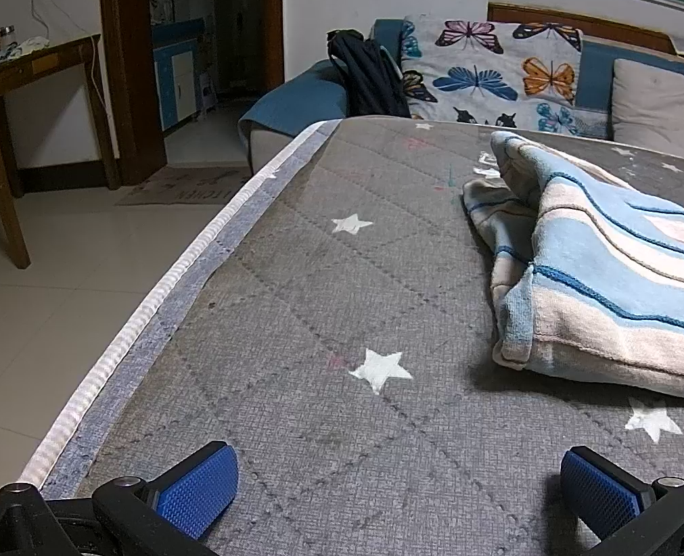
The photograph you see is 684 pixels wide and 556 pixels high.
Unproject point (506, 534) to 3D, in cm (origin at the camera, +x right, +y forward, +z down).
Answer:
(4.6, 12.5, 7.2)

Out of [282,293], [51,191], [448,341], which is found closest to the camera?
[448,341]

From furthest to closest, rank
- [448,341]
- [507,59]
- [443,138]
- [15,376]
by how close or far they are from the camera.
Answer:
1. [507,59]
2. [15,376]
3. [443,138]
4. [448,341]

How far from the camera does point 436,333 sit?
0.673ft

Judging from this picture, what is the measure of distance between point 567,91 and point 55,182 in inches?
93.34

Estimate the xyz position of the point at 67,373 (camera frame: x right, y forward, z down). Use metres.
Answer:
(-0.724, 1.168, 0.225)

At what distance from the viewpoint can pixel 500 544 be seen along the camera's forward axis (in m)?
0.123

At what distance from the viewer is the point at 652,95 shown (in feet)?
4.623

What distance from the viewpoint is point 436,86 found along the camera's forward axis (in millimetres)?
1489

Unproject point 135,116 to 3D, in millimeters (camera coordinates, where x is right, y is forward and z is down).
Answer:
(-967, 2140, -765)

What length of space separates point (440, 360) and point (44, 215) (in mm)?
2410

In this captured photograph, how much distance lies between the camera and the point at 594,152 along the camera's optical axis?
42.7cm

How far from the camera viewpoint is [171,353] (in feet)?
0.667

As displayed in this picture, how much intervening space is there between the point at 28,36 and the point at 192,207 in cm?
134.5

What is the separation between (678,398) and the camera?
0.530 ft

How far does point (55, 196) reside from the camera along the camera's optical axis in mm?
2272

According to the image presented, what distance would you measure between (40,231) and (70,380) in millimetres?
1116

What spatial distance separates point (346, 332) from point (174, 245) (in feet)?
5.289

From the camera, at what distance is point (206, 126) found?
3.053 metres

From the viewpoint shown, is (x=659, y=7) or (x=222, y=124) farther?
(x=222, y=124)

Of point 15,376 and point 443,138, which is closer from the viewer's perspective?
point 443,138

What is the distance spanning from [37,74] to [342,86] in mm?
1266

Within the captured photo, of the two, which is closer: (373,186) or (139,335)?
(139,335)
